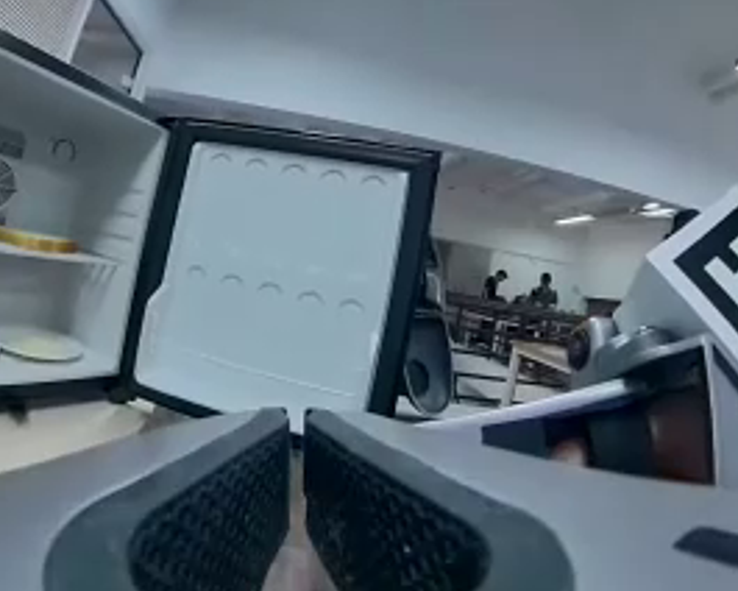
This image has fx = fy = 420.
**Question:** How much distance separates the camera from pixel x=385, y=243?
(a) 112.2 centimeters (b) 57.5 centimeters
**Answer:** (b)

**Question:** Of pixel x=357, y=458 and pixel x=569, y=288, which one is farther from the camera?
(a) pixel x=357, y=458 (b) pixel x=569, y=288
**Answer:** (b)

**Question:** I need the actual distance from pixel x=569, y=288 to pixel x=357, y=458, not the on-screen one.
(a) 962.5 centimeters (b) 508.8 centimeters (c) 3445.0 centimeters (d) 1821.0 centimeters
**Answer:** (b)

